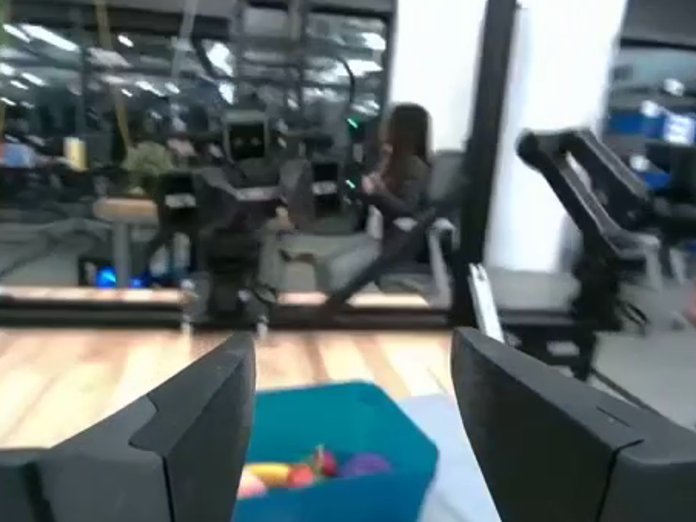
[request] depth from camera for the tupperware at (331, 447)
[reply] 43.4 centimetres.
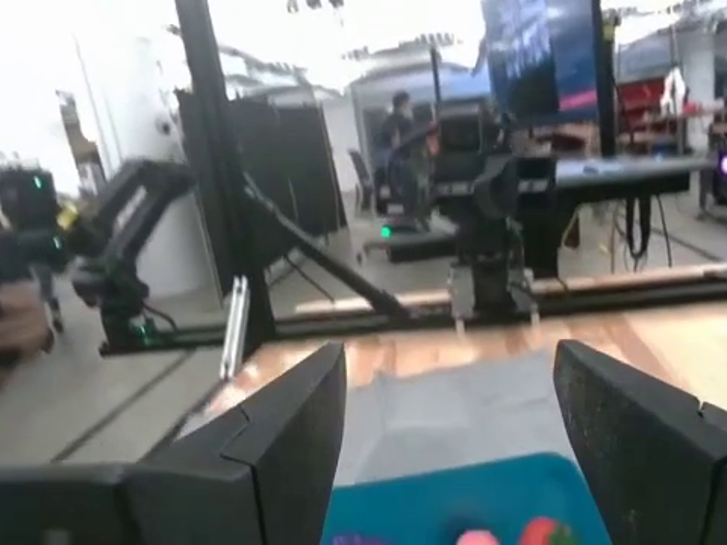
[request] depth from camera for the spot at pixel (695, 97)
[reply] 441.3 centimetres.
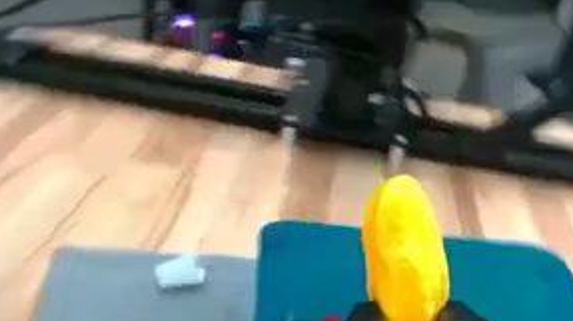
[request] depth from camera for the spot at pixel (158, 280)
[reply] 42.2 centimetres.
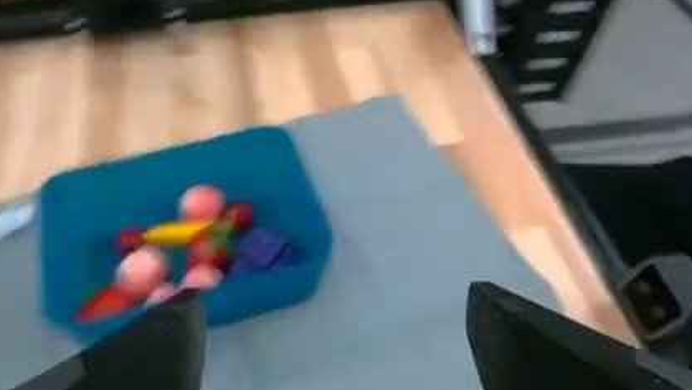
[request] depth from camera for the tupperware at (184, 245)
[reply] 39.7 centimetres.
